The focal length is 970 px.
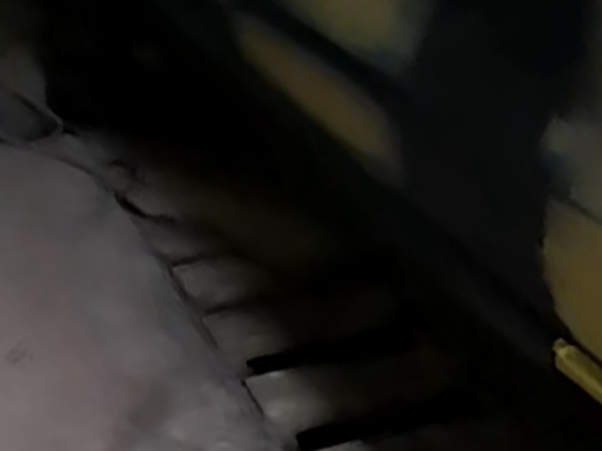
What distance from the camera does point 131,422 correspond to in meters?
1.436

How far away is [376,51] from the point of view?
152.8cm

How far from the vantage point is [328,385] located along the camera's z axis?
60.91 inches

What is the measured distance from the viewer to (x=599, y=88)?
73.5 cm

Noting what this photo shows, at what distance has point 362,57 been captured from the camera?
4.682 ft

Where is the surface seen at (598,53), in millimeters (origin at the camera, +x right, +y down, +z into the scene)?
(212, -123, 736)

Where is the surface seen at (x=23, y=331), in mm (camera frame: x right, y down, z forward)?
(-488, 187, 1669)

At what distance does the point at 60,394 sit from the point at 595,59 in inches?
45.47

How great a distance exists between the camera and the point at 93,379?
5.351 feet

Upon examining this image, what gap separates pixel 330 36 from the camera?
54.91 inches

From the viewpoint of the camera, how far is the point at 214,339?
65.38 inches

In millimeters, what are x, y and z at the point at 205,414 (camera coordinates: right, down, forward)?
(-143, 283, 1434)

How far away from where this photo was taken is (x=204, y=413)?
1.441 m
